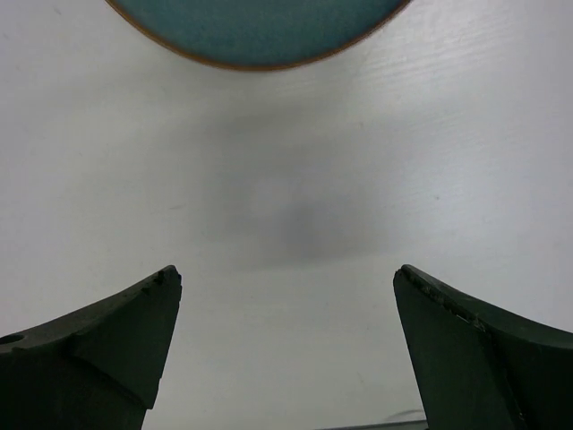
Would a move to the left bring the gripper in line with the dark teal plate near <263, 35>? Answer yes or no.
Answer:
Yes.
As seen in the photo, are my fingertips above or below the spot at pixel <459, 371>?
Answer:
Above.
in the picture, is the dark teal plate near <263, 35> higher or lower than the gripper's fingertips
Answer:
Higher.
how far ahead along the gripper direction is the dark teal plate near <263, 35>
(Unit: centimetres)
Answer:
~12 cm.
